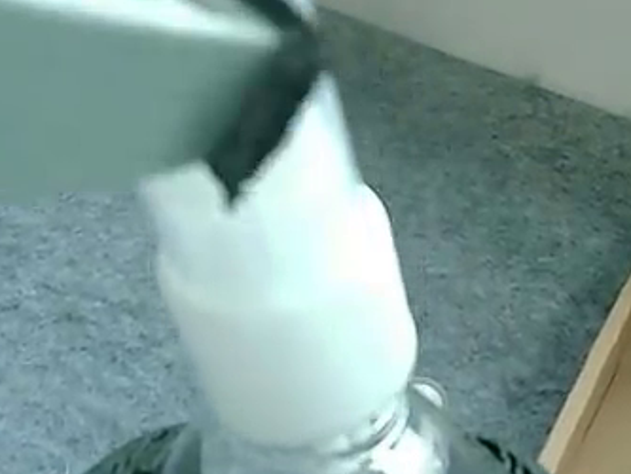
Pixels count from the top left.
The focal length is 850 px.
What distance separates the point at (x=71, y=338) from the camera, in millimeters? 323 millimeters.
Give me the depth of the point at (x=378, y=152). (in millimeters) 431 millimeters.
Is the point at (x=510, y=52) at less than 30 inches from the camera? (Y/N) Y.
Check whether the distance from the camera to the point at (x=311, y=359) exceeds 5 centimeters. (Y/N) Y.
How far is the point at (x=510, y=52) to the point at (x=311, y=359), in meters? 0.453 meters.
